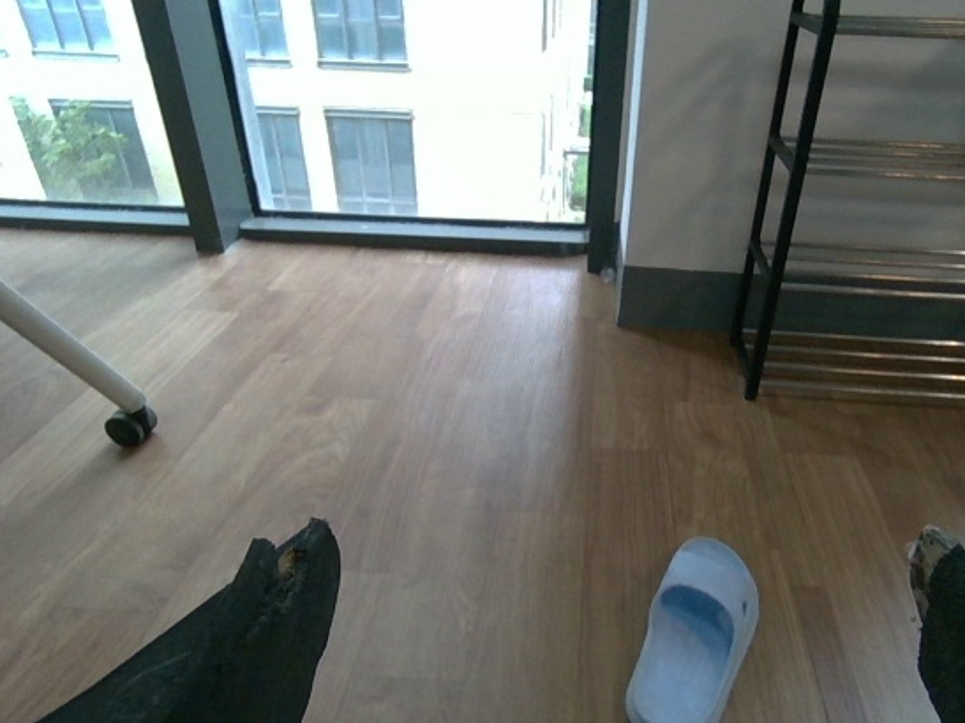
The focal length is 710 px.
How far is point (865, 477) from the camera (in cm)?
91.0
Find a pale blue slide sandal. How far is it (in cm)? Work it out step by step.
Position in the image: (706, 600)
Opposite edges: (648, 627), (739, 664)
Span in pixels = sqrt((739 - 648)**2 + (664 - 627)**2) = 98 px
True span ~ 8.8 cm
Depth = focal length * true span / span in pixels = 710 * 8.8 / 98 = 63.8 cm
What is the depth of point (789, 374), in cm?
113.6
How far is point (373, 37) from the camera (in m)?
1.596
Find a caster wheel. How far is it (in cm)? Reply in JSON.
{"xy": [129, 431], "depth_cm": 96.3}
